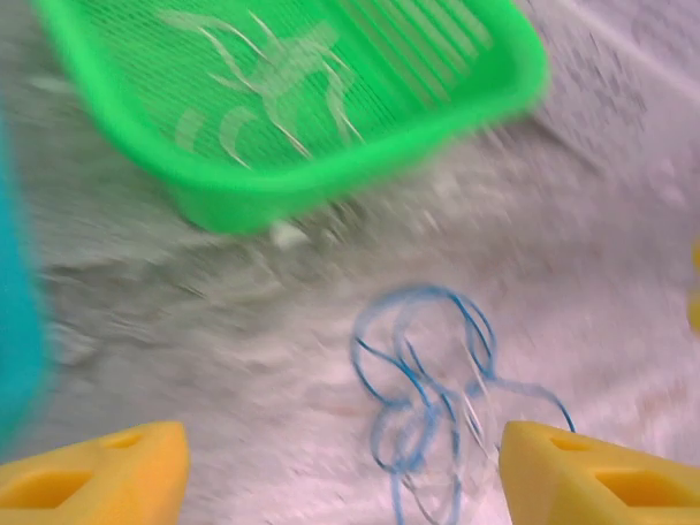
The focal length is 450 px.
Q: In the gripper's own coordinates, how far up or down is the green basket @ 264,106 from its approach axis?
A: Up: 1.7 inches.
Q: Say whether the teal basket @ 2,328 is less than 13 inches from the pincer tips. Reply YES or NO.
A: YES.
Q: What advance is still needed to bring the fingertips level with the green basket @ 264,106?
A: ~10.7 inches.
